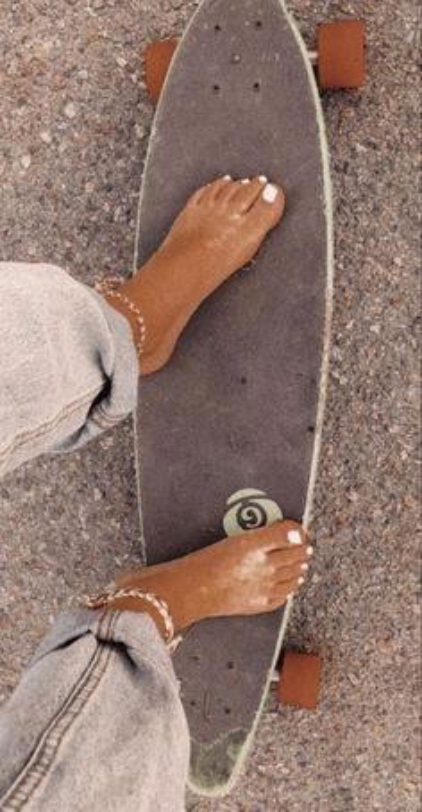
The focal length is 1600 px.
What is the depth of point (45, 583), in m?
1.975
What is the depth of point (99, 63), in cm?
188.3
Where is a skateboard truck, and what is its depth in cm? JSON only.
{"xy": [324, 59], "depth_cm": 174.0}
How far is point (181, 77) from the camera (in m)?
1.769
